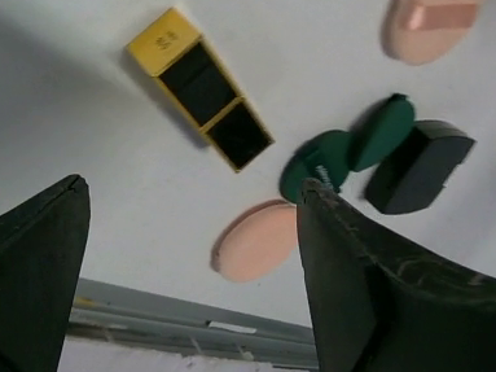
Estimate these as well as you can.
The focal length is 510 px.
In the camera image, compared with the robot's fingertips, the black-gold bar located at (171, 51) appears higher.
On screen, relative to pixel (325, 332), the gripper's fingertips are higher.
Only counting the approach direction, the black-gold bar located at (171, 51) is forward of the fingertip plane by 5 cm.
